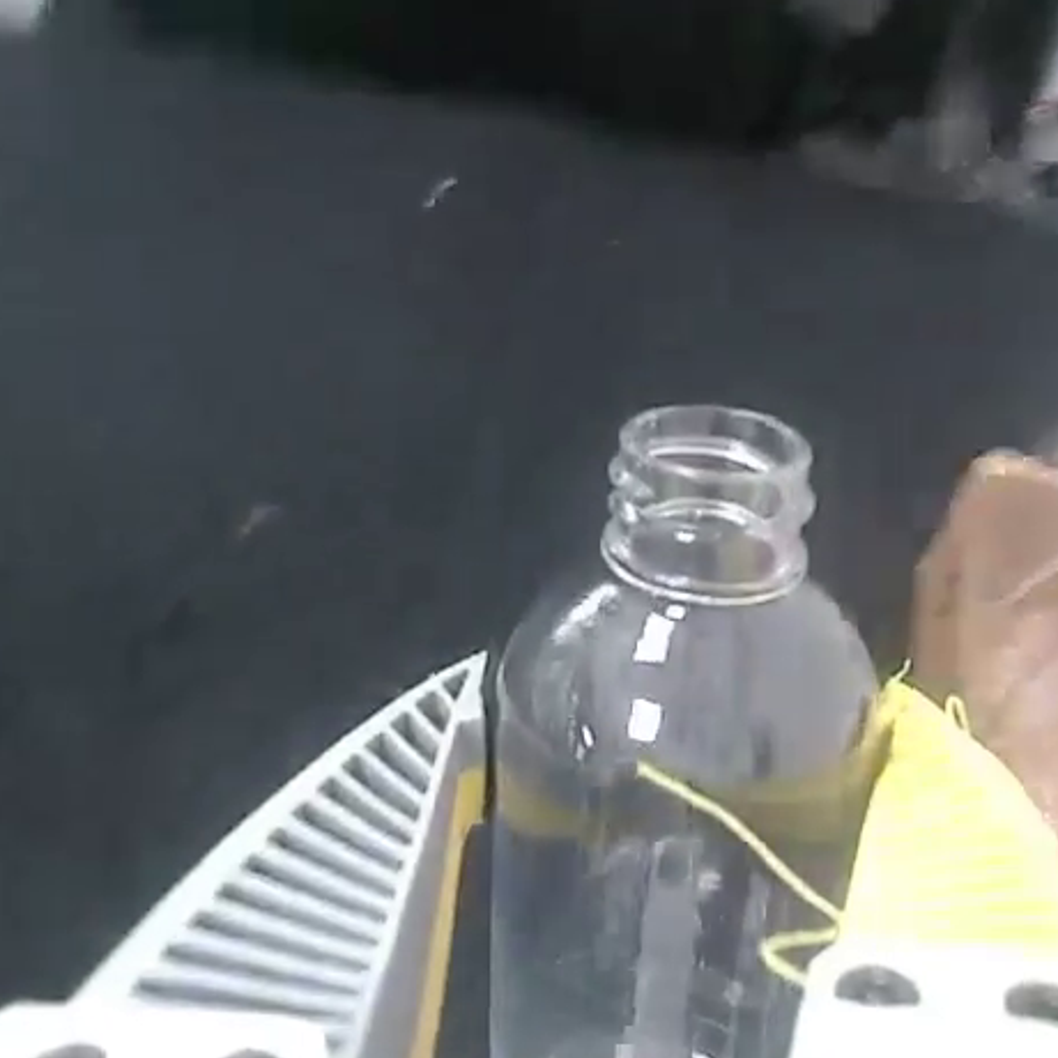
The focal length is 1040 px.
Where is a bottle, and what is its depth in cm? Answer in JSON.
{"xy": [693, 661], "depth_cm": 10.3}
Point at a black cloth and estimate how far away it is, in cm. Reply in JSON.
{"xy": [270, 408], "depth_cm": 33.8}
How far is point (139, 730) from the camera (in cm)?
27.1
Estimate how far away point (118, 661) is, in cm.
28.2
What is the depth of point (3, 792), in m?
0.258
